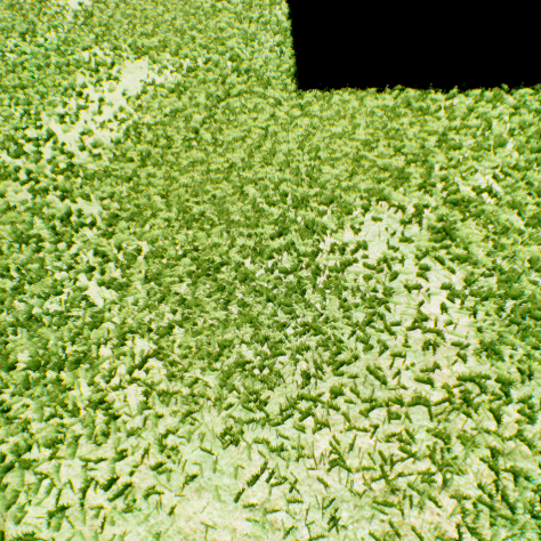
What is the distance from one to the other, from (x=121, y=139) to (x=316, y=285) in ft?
11.8

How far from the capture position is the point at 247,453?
2.08 metres

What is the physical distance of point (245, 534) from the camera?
1865 millimetres

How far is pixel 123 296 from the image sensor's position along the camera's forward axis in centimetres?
313

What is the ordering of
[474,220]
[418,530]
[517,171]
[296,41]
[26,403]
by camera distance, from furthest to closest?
[296,41] → [517,171] → [474,220] → [26,403] → [418,530]

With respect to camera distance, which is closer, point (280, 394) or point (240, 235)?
point (280, 394)

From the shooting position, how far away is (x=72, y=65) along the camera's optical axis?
23.1ft

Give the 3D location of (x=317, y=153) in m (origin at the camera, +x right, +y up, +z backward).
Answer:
(0.52, 1.24, -4.01)

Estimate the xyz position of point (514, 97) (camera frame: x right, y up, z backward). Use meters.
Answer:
(2.74, 1.92, -4.15)

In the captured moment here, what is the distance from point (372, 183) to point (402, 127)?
3.24ft

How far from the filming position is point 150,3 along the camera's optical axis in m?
8.87

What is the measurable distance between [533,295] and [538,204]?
102 centimetres

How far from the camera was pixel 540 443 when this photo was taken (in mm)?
1911

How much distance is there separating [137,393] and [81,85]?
5814mm

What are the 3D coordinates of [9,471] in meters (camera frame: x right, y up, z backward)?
(-1.66, -1.29, -2.31)

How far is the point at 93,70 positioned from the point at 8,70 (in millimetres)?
1936

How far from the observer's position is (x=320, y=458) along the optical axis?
2.02 meters

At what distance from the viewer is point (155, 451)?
85.3 inches

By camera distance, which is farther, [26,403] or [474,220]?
[474,220]

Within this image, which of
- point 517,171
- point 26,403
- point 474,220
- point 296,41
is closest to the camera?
point 26,403

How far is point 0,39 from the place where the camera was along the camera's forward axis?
8877mm

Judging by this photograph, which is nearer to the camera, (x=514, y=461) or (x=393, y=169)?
(x=514, y=461)

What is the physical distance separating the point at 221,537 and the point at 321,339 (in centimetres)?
131
